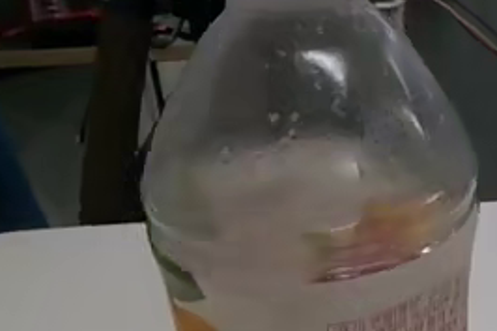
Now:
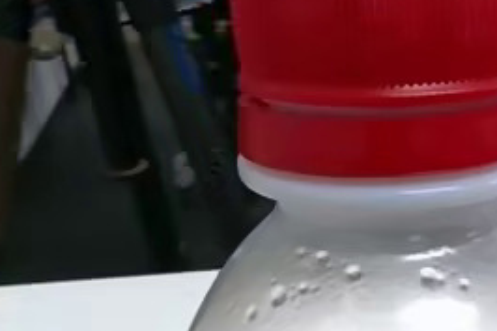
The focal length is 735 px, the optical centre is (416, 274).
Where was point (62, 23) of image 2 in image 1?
[179, 5]
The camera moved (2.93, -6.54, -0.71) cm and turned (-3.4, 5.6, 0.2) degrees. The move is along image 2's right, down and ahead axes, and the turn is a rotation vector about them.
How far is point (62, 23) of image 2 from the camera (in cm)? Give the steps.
Same point in image 1: (179, 5)
Lens distortion: small
Without the rotation = (179, 5) rotated by (3.4, -5.6, -0.2) degrees = (89, -56)
Disparity in y = -56 - 23 = -79 px
Pixels from centre = -56 - 274 = -330 px
Depth = (focal length * move down - pixels from centre * move ahead) / disparity = (735 * (-6.54) - (-330) * (-0.71)) / (-79) = (-4806.9 - 234.3) / (-79) = -5041.2 / (-79) = 63.8 cm
